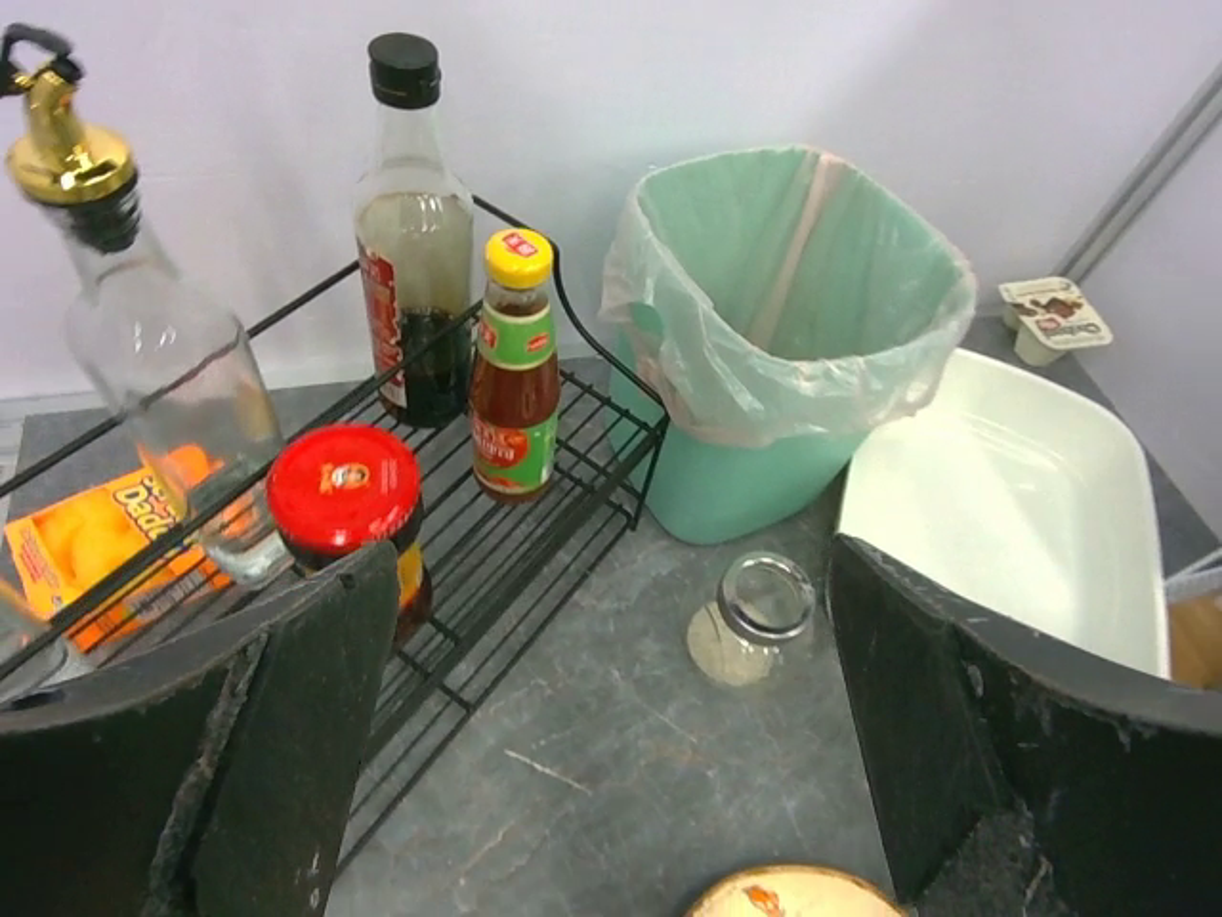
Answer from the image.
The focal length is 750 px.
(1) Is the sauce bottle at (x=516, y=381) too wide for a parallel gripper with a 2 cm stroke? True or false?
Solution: true
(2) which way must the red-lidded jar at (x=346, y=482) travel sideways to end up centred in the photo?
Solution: right
